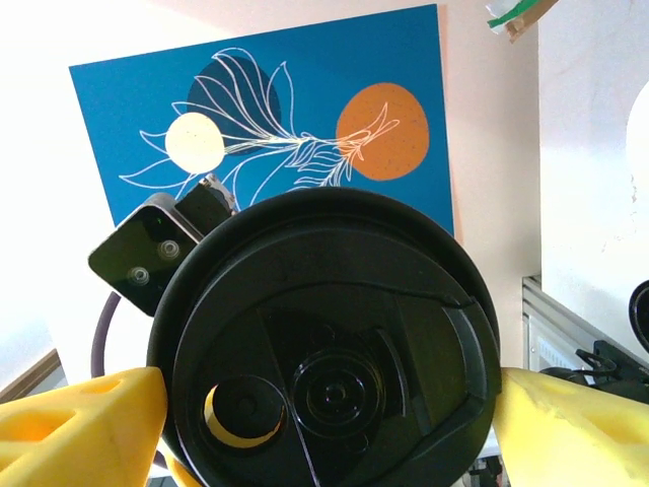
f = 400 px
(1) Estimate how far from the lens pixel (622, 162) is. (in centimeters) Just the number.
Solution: 46.2
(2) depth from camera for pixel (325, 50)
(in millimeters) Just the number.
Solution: 648
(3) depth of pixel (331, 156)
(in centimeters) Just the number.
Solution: 69.1
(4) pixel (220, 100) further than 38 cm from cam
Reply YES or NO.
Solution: YES
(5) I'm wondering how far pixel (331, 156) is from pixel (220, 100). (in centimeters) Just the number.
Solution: 20.7
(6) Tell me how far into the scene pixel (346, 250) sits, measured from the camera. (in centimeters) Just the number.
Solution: 8.3
